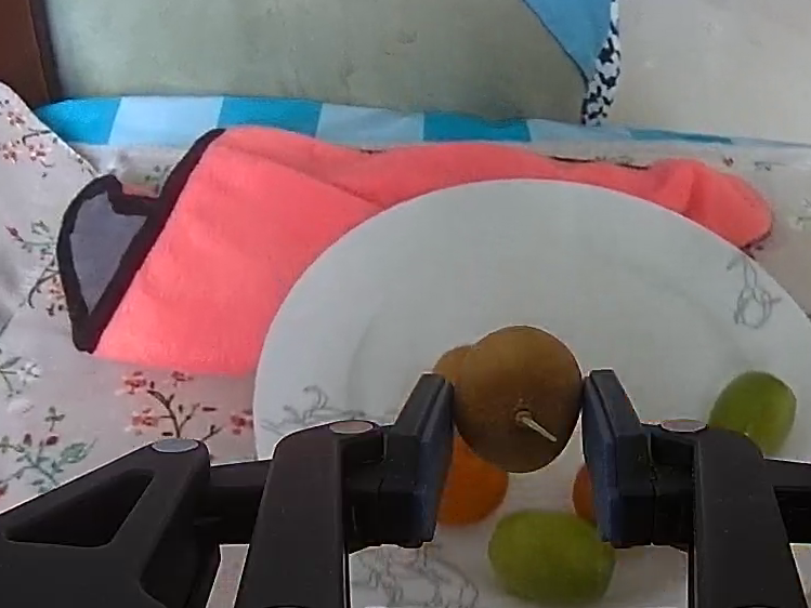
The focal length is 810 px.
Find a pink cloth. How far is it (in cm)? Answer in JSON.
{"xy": [266, 199], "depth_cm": 30.6}
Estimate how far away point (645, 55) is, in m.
1.194
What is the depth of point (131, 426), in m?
0.249
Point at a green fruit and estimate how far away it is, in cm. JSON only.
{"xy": [550, 556], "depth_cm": 20.7}
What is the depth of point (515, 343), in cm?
15.5
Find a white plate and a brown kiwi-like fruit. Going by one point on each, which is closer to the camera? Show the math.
White plate: pixel (645, 292), depth ≈ 31.2 cm
Brown kiwi-like fruit: pixel (520, 380), depth ≈ 15.0 cm
Compare the depths: 15.0 < 31.2
Closer to the camera: brown kiwi-like fruit
